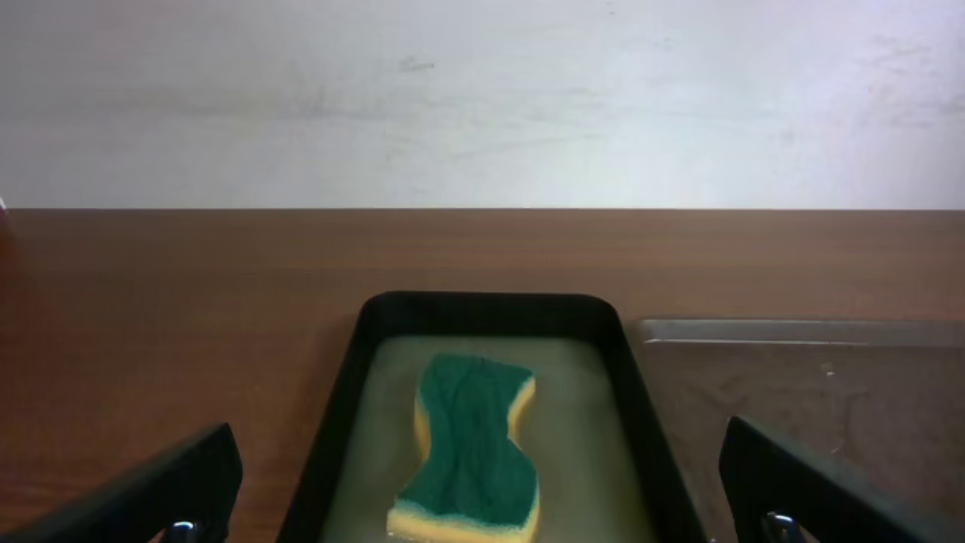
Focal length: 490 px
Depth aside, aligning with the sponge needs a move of 0.3 in left and 5.1 in down.
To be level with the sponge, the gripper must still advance 3.6 in.
